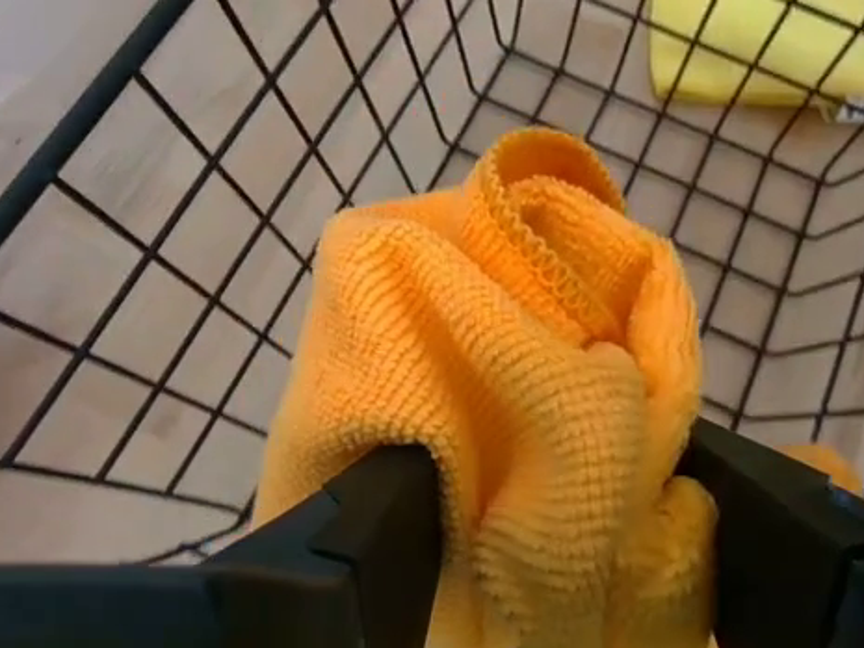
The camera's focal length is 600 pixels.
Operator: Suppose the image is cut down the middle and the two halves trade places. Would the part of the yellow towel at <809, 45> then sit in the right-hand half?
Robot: no
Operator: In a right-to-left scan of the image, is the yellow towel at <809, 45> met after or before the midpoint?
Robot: before
